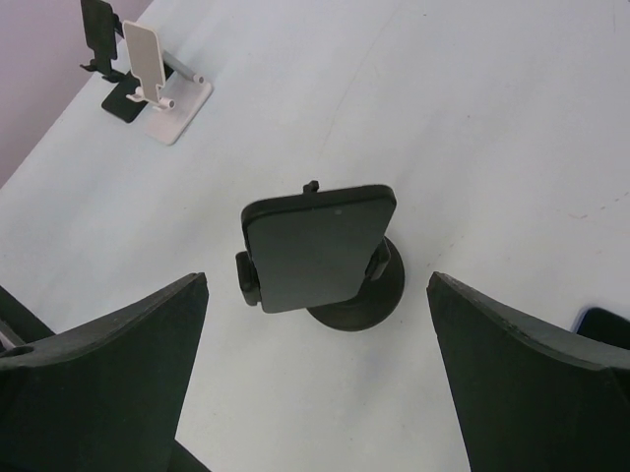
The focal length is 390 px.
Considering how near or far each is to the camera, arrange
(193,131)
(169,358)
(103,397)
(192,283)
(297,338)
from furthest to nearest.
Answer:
(193,131)
(297,338)
(192,283)
(169,358)
(103,397)

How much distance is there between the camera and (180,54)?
1.956ft

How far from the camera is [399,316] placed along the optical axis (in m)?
0.379

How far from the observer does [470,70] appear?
1.489 feet

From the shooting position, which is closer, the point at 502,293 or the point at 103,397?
the point at 103,397

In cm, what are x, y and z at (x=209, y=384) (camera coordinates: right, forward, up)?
(-11.6, 40.4, -15.4)

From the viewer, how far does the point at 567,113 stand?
405 millimetres

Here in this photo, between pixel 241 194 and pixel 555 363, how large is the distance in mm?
437

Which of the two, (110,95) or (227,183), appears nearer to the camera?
(227,183)

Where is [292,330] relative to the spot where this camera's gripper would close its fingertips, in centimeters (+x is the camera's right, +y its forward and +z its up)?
(-2.6, 25.2, -7.9)

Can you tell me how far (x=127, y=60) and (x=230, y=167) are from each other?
306 mm

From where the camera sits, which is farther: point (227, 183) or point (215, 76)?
point (215, 76)

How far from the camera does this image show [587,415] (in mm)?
62

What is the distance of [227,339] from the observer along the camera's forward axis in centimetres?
41.6

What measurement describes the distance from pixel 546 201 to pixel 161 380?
0.392m

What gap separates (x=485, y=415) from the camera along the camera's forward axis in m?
0.101

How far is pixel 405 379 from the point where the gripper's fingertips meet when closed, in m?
0.251

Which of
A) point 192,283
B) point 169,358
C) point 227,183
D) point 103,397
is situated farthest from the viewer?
point 227,183

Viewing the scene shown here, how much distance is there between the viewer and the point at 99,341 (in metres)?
0.083

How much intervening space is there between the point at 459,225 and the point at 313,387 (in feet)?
0.720

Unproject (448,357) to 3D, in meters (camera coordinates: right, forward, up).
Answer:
(0.043, 0.129, -0.040)

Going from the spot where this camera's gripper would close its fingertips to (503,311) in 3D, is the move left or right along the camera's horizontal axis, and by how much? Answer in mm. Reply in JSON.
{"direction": "right", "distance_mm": 51}

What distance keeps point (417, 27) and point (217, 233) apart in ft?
1.211

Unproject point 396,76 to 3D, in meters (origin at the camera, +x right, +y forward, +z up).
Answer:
(0.096, 0.479, 0.204)

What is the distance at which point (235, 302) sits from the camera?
42.9cm

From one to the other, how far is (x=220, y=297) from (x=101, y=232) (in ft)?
0.686

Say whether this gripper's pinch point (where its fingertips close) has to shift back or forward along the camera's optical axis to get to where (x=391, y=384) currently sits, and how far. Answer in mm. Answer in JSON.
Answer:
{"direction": "forward", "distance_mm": 210}
